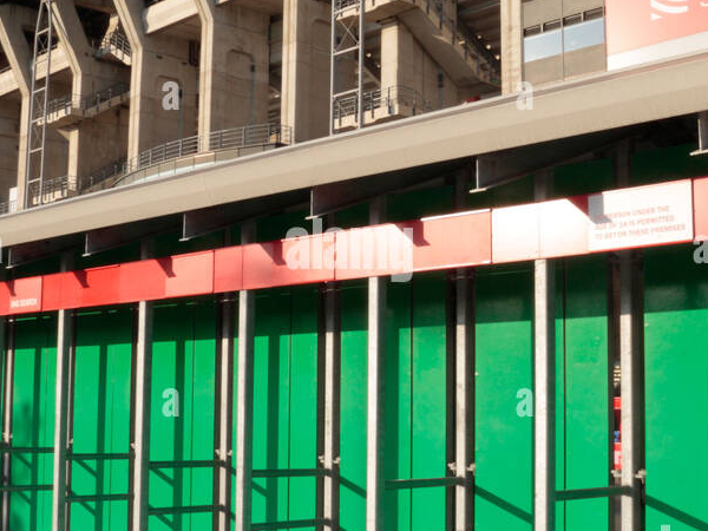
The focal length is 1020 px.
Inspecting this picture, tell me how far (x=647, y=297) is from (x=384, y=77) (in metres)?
27.7

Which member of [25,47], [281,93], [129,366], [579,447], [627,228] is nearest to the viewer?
[627,228]

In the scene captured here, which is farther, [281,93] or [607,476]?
[281,93]

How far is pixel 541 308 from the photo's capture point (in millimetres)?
6648

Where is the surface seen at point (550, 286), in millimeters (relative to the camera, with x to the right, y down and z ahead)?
(1291, 139, 6697)

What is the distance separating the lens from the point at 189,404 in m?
10.7

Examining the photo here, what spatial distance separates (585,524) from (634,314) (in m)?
1.54

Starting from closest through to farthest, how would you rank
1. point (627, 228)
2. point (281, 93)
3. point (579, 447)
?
point (627, 228) → point (579, 447) → point (281, 93)

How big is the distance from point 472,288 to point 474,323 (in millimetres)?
287

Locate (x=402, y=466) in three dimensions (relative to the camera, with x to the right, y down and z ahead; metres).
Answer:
(0.42, 1.71, 8.57)

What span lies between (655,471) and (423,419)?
7.18 feet

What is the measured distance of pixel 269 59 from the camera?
40968 millimetres

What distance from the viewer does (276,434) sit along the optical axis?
382 inches

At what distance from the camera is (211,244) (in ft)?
34.1

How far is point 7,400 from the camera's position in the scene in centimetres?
1357

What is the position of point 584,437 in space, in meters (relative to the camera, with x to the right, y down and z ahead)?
(1.67, 1.25, 7.34)

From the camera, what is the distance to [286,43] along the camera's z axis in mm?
36362

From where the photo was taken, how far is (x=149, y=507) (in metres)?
9.08

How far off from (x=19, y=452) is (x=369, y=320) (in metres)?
7.23

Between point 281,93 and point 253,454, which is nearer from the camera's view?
point 253,454

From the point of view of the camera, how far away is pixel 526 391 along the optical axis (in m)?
7.79

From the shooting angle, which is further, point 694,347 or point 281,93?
point 281,93

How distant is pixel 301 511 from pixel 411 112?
2448 cm
